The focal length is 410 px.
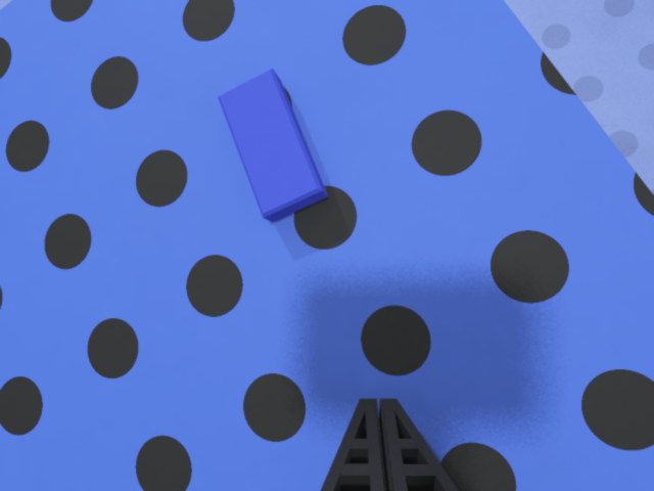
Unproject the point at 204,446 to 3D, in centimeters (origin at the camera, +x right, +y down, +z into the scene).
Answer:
(-4.6, 7.5, 15.5)

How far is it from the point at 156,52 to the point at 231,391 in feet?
0.472

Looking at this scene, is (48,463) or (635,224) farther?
(48,463)

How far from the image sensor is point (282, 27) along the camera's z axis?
16.5cm

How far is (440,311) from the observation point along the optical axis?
14.1cm

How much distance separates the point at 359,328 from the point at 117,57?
15.7cm

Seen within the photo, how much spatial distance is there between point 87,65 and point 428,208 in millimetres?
163

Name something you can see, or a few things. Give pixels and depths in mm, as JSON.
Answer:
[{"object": "block", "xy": [272, 146], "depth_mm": 148}]

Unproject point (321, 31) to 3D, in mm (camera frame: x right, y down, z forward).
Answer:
(-2, -84, 162)

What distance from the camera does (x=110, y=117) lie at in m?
0.179

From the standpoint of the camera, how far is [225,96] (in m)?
0.154

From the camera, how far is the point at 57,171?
0.598 feet

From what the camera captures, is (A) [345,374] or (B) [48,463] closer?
(A) [345,374]

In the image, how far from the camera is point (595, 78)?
13.8 cm

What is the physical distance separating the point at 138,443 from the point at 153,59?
0.517ft

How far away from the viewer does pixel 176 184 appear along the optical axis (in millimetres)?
169

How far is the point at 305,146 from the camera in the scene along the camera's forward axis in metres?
0.148
